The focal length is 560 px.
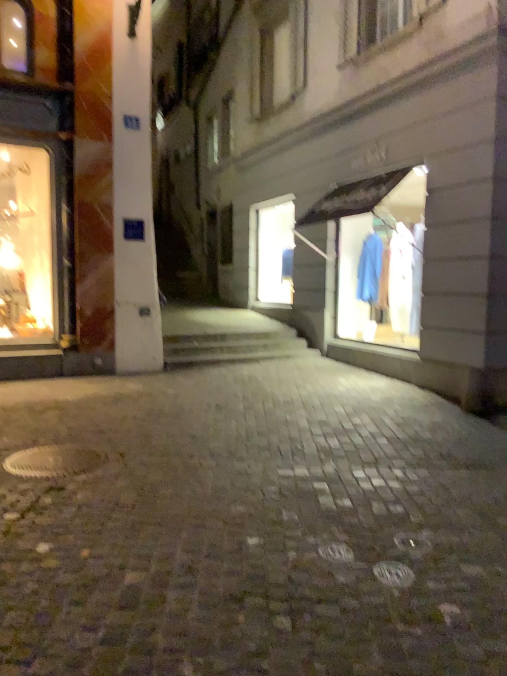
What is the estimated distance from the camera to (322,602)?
7.43 ft

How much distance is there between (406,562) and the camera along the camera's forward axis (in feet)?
8.43

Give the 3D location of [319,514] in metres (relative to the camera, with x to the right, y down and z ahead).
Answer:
(0.37, 1.00, 3.06)

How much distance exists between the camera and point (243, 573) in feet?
8.09

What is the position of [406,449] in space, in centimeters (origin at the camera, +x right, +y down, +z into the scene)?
(118, 90, 428)

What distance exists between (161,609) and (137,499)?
108 centimetres

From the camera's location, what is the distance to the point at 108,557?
2570 millimetres

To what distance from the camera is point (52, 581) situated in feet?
7.81

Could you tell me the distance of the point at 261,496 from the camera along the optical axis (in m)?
3.29

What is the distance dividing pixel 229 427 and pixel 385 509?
6.14ft

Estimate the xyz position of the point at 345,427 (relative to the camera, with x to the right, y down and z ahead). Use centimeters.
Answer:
(80, 84, 483)

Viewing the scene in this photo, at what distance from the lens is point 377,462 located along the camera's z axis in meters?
3.95

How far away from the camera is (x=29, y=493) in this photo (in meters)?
3.29

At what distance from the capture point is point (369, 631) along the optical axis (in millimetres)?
2086

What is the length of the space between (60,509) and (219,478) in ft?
3.22

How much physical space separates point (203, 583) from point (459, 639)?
40.2 inches
